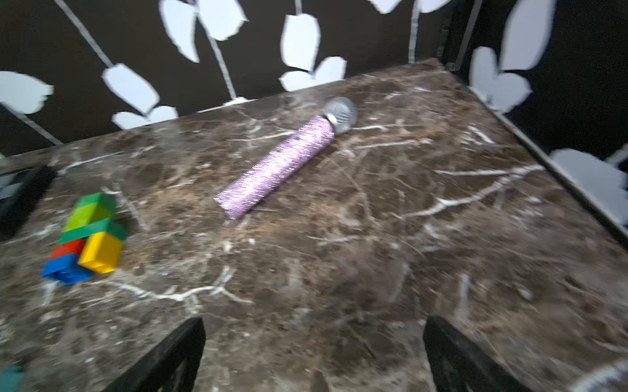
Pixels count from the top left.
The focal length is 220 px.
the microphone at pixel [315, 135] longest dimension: 0.234 meters
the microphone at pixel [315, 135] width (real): 0.040 meters
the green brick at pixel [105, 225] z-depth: 0.289 meters
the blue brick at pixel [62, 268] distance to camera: 0.260 meters
